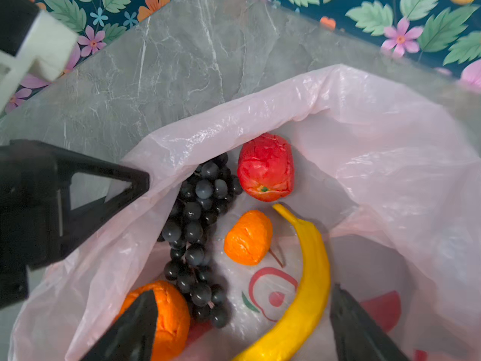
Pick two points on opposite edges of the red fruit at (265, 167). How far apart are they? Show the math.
Actual span ≈ 6.0 cm
Opposite edges: (237, 167), (294, 167)
Apparent span = 294 - 237 = 57 px
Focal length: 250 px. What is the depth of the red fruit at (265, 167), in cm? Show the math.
Depth = focal length · actual span / apparent span = 250 · 6.0 / 57 = 26.3 cm
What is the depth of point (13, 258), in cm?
12.1
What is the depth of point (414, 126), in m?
0.178
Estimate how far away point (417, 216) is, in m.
0.169
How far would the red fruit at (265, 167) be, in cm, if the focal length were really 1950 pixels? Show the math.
Depth = focal length · actual span / apparent span = 1950 · 6.0 / 57 = 205.3 cm
